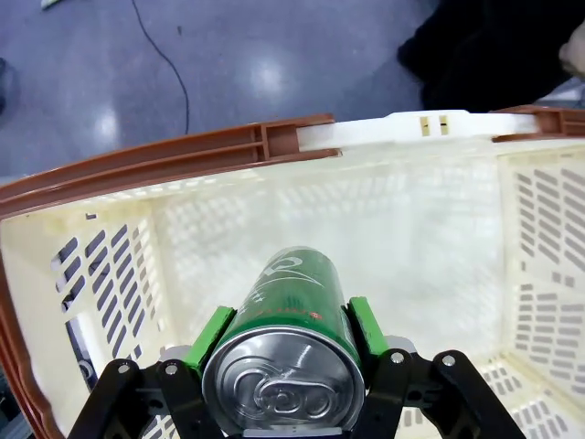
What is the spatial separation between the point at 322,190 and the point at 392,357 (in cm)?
21.0

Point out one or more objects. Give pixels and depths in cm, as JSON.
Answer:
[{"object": "cream lattice basket", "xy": [183, 156], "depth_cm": 9.3}]

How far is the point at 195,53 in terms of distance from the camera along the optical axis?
90.0 centimetres

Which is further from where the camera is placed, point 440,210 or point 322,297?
point 440,210

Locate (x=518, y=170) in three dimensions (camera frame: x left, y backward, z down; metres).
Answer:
(-0.224, -0.270, -0.054)

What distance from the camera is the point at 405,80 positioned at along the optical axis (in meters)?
0.91

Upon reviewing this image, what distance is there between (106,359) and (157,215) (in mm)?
151

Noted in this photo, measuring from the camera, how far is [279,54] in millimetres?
901

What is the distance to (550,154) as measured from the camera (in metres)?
0.22

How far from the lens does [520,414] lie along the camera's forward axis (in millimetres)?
214

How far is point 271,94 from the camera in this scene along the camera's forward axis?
916 mm

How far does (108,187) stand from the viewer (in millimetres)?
98

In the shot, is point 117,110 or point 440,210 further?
point 117,110

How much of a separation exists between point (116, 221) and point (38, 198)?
0.13 m

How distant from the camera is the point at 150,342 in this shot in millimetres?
247

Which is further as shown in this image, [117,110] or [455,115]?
[117,110]

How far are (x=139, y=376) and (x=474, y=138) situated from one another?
14.9 centimetres

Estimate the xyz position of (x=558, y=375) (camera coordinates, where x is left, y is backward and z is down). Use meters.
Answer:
(-0.253, -0.215, 0.142)
